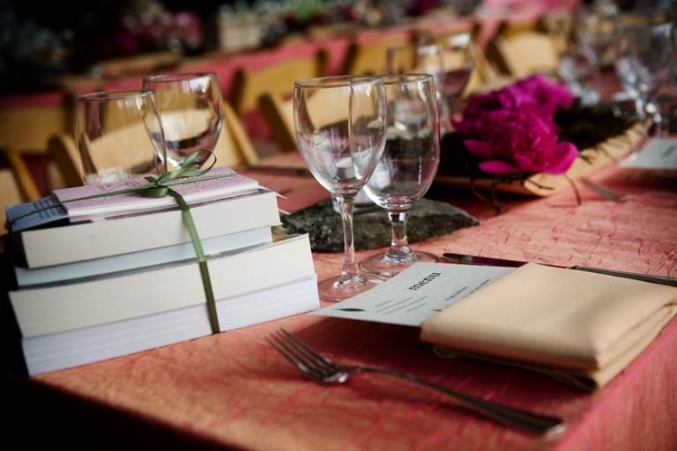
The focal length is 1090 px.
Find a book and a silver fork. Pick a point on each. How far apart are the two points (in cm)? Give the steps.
Book: pixel (159, 288), depth ≈ 72.6 cm
Silver fork: pixel (343, 373), depth ≈ 67.3 cm
Gap in the image plane ≈ 13.2 cm
Depth gap = 72.6 - 67.3 = 5.3 cm
Straight-line distance = sqrt(gap in the image plane^2 + depth gap^2) = sqrt(13.2^2 + 5.3^2) = 14.2 cm
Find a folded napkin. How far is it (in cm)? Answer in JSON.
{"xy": [556, 321], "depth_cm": 66.9}
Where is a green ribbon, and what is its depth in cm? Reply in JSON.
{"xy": [188, 219], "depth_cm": 73.6}
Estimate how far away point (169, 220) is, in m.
0.73
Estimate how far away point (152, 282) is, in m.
0.72
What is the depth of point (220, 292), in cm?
74.5
